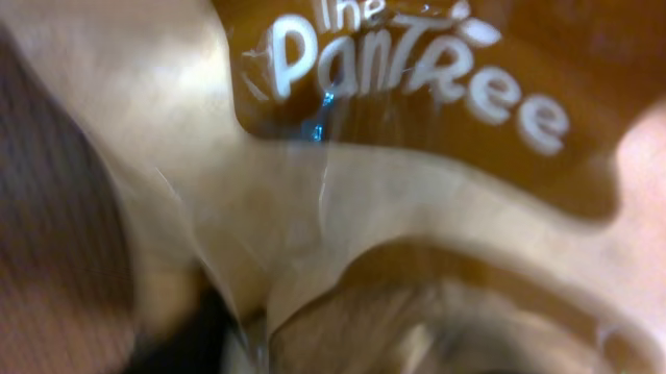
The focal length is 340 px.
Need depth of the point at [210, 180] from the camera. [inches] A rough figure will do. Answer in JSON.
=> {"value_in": 3}
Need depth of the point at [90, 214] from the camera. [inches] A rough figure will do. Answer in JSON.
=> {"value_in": 4}
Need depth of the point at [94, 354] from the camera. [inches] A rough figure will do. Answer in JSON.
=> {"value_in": 4}
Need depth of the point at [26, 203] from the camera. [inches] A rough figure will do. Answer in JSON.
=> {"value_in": 4}
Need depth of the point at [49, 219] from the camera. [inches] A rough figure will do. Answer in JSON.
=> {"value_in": 4}
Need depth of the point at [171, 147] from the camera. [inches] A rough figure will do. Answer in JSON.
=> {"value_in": 3}
